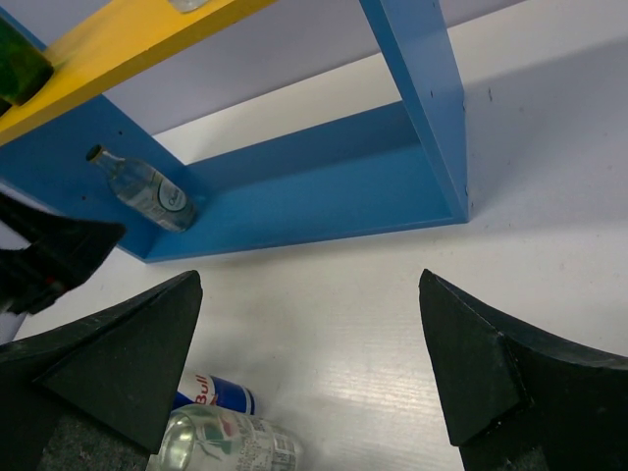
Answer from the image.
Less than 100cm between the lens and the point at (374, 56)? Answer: yes
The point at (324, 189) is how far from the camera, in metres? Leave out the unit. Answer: 0.501
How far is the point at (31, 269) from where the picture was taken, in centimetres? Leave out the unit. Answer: 32.5
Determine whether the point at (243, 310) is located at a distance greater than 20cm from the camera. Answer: yes
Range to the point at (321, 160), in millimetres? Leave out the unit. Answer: 535
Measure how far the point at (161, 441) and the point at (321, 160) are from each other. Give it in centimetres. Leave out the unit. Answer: 45.3
